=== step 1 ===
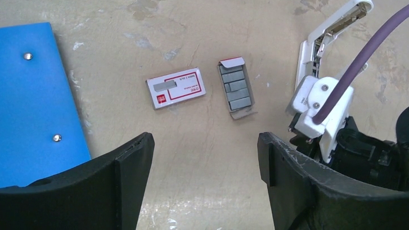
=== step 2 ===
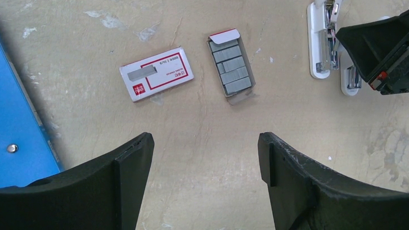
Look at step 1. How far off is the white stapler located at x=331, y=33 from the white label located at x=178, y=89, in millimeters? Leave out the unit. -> 246
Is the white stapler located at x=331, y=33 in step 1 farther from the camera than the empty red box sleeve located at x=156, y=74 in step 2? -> Yep.
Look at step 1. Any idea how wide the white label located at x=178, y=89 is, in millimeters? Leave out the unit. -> 36
